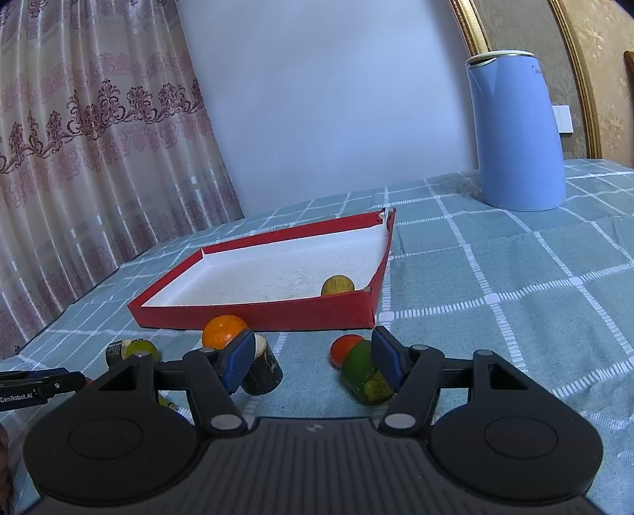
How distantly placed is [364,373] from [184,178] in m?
1.392

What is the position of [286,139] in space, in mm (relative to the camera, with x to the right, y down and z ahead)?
(-116, -531, 1197)

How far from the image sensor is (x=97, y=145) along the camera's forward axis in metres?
0.928

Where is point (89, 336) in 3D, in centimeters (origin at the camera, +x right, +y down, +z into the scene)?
(-35.9, 11.8, 36.5)

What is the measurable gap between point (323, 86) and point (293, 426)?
1199 millimetres

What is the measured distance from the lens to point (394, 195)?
1.815 feet

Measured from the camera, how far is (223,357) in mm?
97

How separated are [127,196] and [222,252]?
85.5 cm

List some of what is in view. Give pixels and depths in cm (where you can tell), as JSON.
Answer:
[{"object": "blue jug", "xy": [515, 131], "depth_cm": 29.7}, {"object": "red tomato", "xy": [346, 349], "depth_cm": 18.7}, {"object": "red box", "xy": [253, 314], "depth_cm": 25.0}, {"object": "yellowish fruit", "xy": [337, 285]}, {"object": "dark stub", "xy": [263, 368], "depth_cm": 19.0}, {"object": "orange", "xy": [223, 330], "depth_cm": 23.2}]

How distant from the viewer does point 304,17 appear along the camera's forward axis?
88.0 centimetres

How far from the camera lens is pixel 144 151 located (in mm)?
1045

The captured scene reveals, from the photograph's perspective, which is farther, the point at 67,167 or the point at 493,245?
the point at 67,167

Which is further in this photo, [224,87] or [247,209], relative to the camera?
[247,209]

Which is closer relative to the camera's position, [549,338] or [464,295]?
[549,338]

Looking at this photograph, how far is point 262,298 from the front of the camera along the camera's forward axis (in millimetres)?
325

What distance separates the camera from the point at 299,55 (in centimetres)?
98.2

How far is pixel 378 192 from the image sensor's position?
0.613m

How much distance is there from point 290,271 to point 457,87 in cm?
91.1
